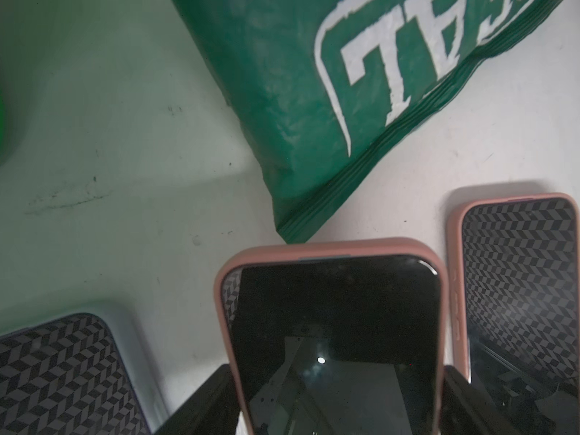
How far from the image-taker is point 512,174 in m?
0.12

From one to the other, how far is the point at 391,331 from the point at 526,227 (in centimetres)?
11.0

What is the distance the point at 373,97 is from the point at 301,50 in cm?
3.1

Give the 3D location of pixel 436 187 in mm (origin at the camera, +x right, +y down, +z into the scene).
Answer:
(79, -15, 124)

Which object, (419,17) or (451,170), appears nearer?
(419,17)

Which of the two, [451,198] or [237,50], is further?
[451,198]

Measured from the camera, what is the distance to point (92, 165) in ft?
0.39

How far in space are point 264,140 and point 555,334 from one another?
0.18 metres

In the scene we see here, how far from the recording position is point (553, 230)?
0.12 metres

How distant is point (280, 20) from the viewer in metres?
0.06

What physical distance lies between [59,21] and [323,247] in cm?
14.6

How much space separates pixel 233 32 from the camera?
0.06 m

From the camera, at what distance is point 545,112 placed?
126 mm

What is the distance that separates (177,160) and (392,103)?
0.318ft

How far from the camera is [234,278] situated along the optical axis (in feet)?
0.24

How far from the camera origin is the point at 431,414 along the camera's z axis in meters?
0.08

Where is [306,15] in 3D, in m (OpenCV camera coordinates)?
(0.005, -0.050, 0.066)

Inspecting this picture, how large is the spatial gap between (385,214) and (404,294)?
62 millimetres

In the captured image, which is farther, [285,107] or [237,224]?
[237,224]

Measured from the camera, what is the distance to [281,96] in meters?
0.07

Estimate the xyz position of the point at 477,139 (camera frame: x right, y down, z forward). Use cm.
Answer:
(10.3, -4.0, 12.5)
